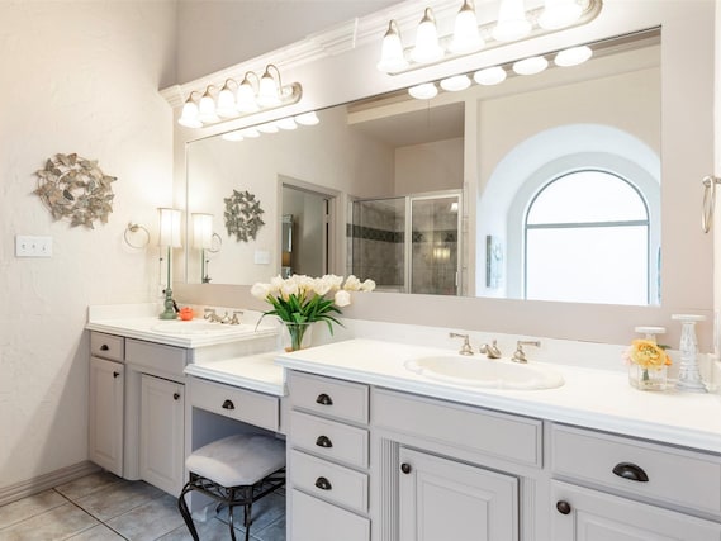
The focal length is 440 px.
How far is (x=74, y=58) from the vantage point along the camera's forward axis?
2.42m

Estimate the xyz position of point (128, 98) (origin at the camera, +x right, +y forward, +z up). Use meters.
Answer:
(-1.37, 2.66, 1.02)

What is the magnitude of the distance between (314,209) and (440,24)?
1.00 m

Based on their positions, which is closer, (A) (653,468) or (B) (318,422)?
(A) (653,468)

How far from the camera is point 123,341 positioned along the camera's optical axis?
228 centimetres

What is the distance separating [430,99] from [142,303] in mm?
2073

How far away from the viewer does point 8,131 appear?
2184mm

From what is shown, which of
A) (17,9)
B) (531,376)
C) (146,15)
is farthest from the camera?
(146,15)

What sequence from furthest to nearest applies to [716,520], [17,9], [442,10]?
[17,9], [442,10], [716,520]

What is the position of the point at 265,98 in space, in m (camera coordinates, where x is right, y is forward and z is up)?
(-0.49, 2.30, 0.89)

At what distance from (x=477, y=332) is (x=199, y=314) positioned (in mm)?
1747

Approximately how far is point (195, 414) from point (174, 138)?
1805mm

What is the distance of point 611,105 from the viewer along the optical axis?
1.46 meters

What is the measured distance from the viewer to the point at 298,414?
1554 mm

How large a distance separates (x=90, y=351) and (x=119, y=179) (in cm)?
99

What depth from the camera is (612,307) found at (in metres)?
1.42

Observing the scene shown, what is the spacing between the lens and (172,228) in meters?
2.74

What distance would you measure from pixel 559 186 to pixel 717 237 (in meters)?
0.51

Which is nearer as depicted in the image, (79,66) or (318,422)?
(318,422)

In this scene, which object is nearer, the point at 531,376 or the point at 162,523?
the point at 531,376

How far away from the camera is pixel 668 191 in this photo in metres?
1.35

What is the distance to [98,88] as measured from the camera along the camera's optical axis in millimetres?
2516

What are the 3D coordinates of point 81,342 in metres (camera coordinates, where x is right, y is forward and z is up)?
(-1.54, 2.49, -0.40)
